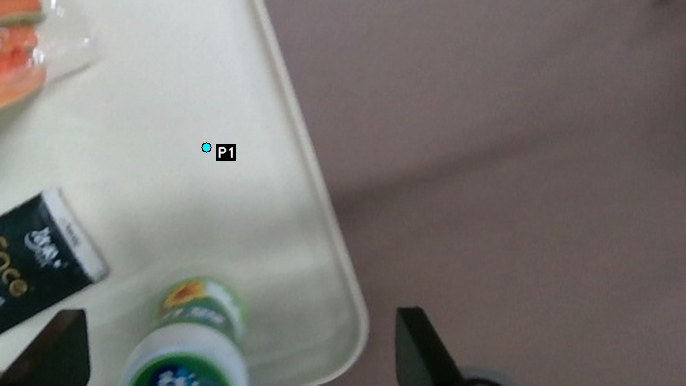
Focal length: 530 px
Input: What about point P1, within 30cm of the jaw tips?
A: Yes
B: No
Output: A
